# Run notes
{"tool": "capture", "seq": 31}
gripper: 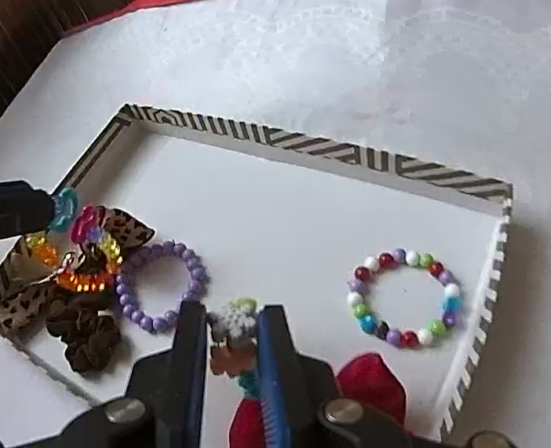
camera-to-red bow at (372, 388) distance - 9.0 inches
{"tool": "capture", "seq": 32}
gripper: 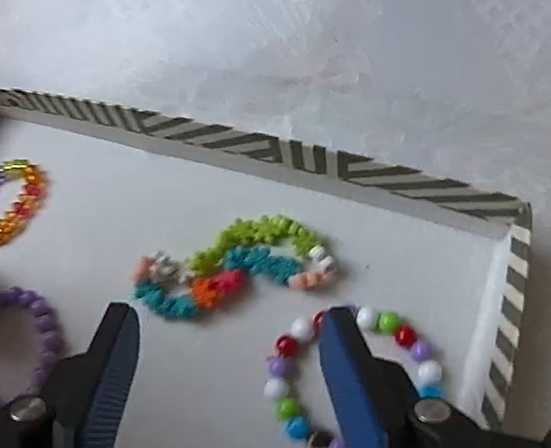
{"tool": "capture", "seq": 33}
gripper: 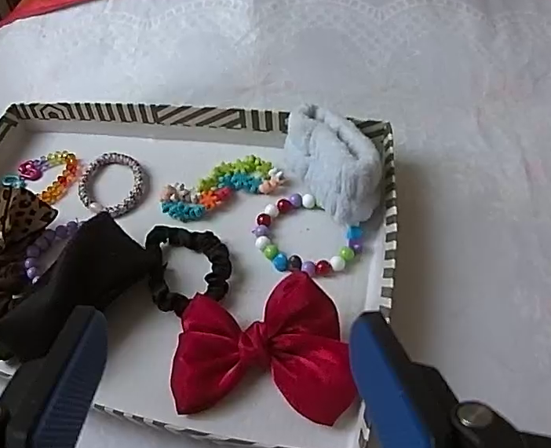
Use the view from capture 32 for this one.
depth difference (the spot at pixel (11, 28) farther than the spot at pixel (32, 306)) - 2.8 inches
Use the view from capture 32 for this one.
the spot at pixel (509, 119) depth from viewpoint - 8.2 inches
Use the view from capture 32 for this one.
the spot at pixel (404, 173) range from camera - 7.2 inches
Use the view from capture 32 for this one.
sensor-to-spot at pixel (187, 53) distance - 9.5 inches
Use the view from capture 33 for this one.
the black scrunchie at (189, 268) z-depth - 12.2 inches
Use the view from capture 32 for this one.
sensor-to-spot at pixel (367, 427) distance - 3.2 inches
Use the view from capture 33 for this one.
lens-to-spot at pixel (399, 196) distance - 13.3 inches
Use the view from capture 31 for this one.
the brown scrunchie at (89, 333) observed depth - 12.0 inches
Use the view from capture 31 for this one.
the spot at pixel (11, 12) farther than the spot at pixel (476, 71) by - 9.3 inches
